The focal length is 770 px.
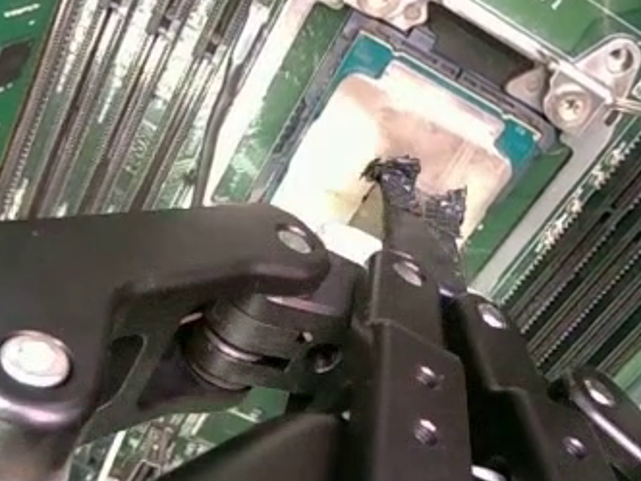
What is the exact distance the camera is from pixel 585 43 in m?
0.159

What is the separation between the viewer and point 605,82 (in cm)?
16.1

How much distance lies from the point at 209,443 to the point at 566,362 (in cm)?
10.3

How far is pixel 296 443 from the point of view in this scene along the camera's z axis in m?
0.080

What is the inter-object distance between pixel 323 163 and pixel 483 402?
7.5 centimetres

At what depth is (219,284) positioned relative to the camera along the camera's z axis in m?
0.099

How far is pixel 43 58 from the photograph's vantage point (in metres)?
0.159

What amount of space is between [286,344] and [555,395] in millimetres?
43

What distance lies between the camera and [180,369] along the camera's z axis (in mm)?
108

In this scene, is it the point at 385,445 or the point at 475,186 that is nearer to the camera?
the point at 385,445

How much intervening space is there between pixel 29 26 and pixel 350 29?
62mm

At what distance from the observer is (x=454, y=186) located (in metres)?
0.168

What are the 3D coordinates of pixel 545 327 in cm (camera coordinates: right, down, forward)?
(5.7, 2.2, 19.2)

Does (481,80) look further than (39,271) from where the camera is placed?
Yes

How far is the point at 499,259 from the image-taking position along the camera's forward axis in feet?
0.601

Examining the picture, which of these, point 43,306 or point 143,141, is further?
point 143,141

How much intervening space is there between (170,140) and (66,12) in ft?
0.108

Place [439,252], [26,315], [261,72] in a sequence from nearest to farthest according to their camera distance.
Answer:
1. [26,315]
2. [439,252]
3. [261,72]

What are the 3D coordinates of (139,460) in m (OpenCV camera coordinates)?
(-0.052, 0.064, 0.220)

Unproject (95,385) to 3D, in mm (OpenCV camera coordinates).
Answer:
(-21, 14, 71)

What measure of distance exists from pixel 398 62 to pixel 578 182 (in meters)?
0.052

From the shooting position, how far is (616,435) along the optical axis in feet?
0.354

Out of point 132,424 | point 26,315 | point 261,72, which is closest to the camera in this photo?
point 26,315
